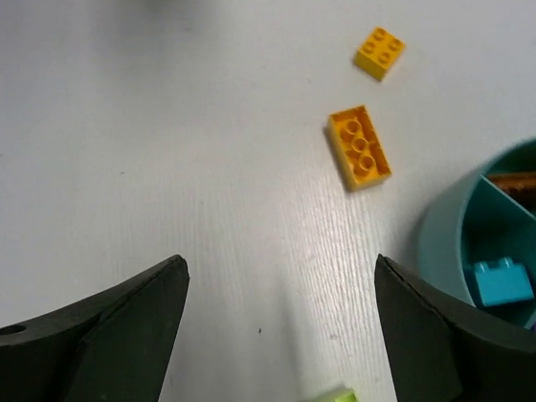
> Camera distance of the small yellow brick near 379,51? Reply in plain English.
Looking through the camera, the small yellow brick near 379,51 is about 32.2cm away.
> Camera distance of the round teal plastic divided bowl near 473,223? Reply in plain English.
Looking through the camera, the round teal plastic divided bowl near 473,223 is about 27.2cm away.
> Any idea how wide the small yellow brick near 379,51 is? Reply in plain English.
The span of the small yellow brick near 379,51 from edge to edge is 3.1cm.
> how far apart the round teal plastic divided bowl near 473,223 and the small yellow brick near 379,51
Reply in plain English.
The direct distance between the round teal plastic divided bowl near 473,223 and the small yellow brick near 379,51 works out to 16.7cm.
